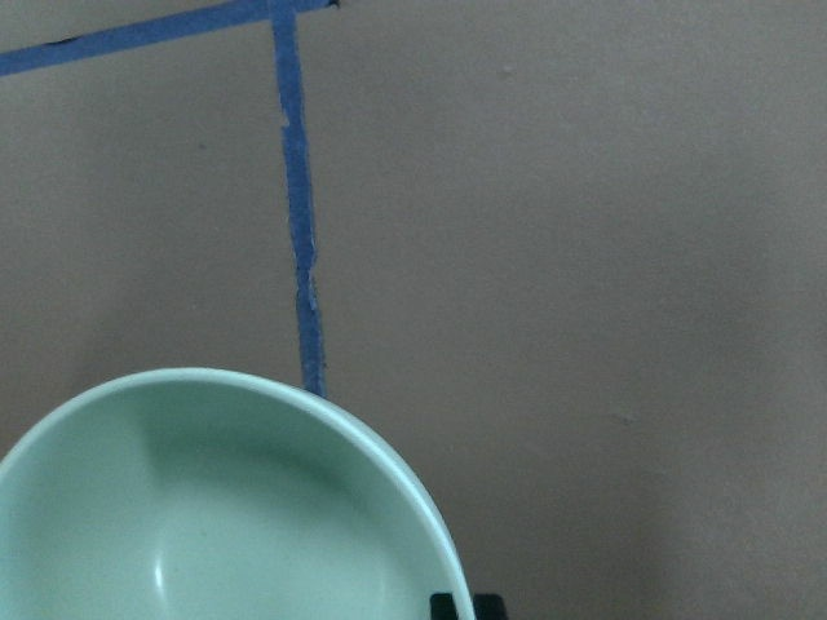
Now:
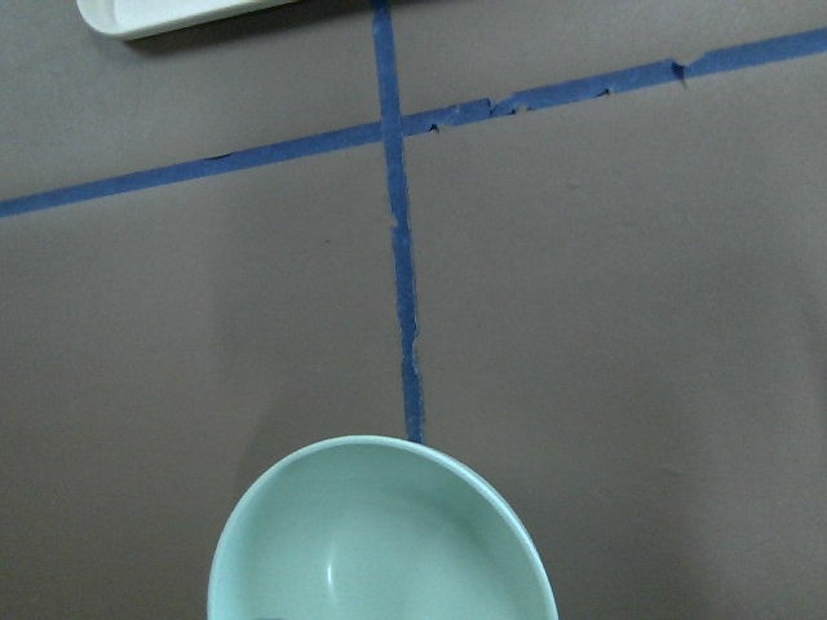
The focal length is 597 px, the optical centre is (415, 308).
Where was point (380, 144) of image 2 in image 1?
[266, 22]
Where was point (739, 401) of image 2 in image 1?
[702, 332]
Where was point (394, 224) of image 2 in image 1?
[285, 123]
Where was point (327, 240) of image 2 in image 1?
[201, 145]
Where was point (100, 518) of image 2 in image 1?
out of view
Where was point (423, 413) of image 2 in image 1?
[323, 358]
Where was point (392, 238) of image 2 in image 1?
[282, 141]
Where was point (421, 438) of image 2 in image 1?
[321, 388]
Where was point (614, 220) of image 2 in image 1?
[555, 114]
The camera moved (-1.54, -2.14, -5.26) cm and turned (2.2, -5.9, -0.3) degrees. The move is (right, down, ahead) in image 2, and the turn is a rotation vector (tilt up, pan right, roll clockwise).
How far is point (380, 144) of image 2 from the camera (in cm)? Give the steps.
Same point in image 1: (266, 22)
Lens distortion: small
Without the rotation = (266, 22) rotated by (-2.2, 5.9, 0.3) degrees = (333, 54)
Disparity in y = 54 - 144 = -90 px
Pixels from centre = 54 - 308 = -254 px
Depth = (focal length * move down - pixels from centre * move ahead) / disparity = (597 * (-2.14) - (-254) * (-5.26)) / (-90) = (-1277.58 - 1336.04) / (-90) = -2613.62 / (-90) = 29.0 cm
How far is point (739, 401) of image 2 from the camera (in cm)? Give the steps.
Same point in image 1: (702, 332)
Lens distortion: small
Without the rotation = (702, 332) rotated by (-2.2, 5.9, 0.3) degrees = (783, 359)
Disparity in x = 783 - 739 = 44 px
Pixels from centre = 783 - 415 = 368 px
Depth = (focal length * move right - pixels from centre * move ahead) / disparity = (597 * (-1.54) - 368 * (-5.26)) / 44 = (-919.38 - (-1935.68)) / 44 = 1016.3 / 44 = 23.1 cm
